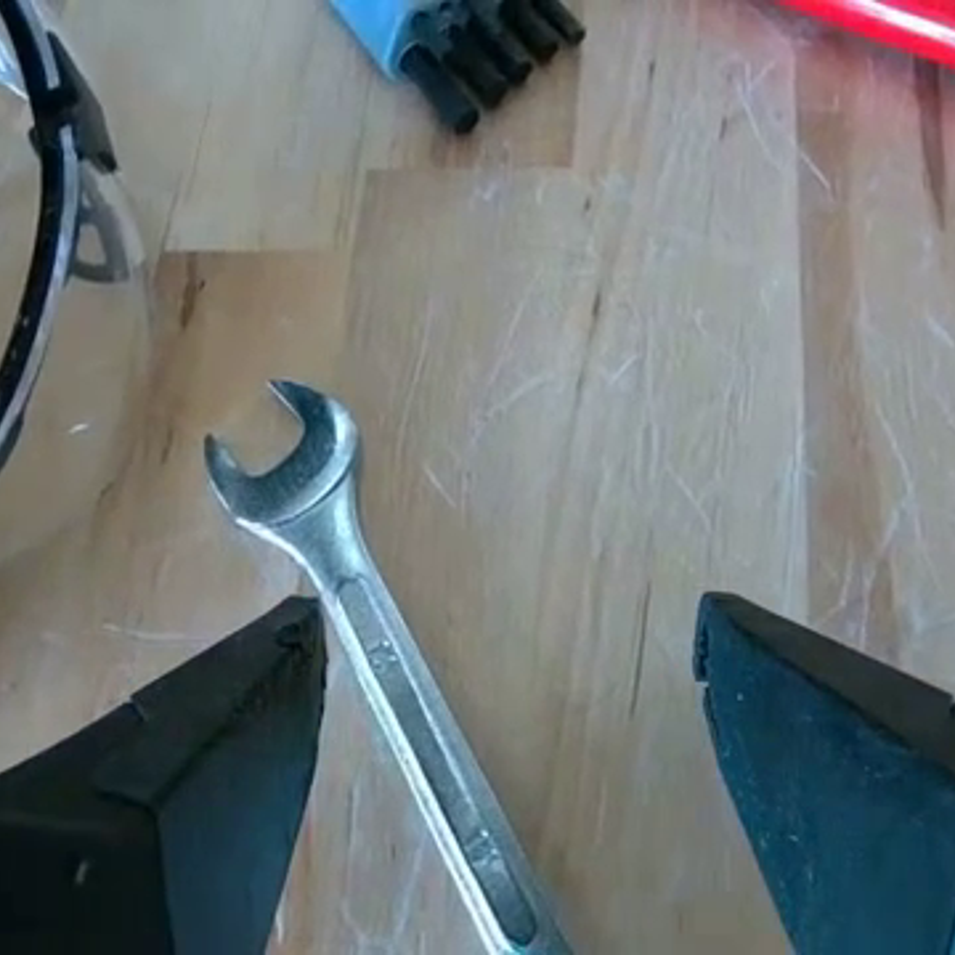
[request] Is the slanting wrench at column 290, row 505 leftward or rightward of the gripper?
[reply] left
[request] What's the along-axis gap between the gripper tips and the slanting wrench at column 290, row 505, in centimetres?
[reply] 4.9
